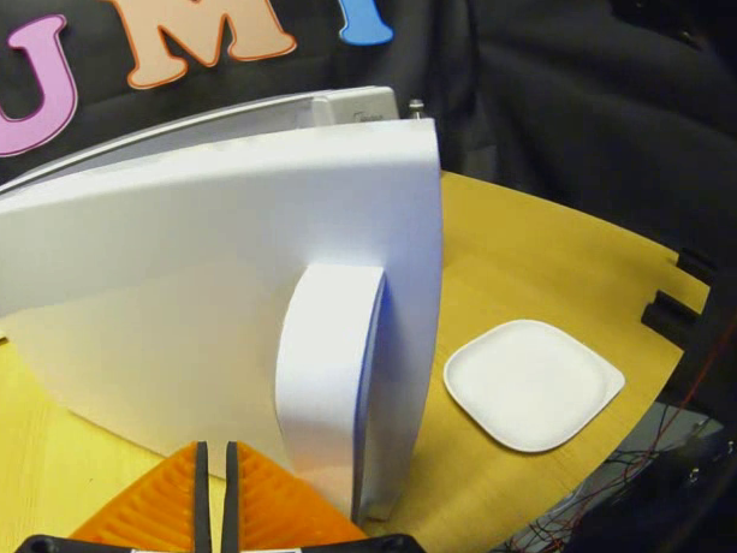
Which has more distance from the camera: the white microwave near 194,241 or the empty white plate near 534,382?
empty white plate
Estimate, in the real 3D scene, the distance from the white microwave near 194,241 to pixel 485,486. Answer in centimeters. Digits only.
23.7
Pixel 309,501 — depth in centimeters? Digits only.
9.5
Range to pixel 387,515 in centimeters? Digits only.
18.4
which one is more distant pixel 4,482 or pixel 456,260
pixel 456,260
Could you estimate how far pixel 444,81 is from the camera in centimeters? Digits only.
85.8
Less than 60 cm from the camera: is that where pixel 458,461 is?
Yes
